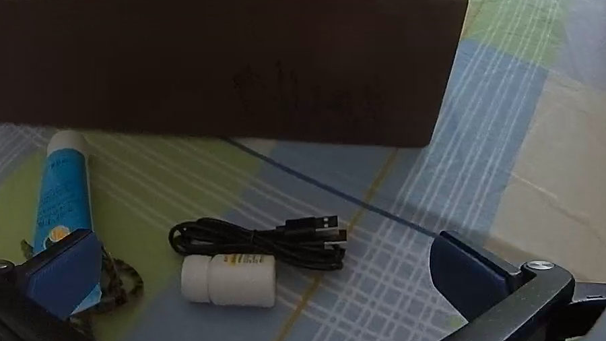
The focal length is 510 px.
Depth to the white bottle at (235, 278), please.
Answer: It's 0.247m away.
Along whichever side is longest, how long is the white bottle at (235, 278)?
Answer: 0.048m.
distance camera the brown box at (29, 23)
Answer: 0.271m.
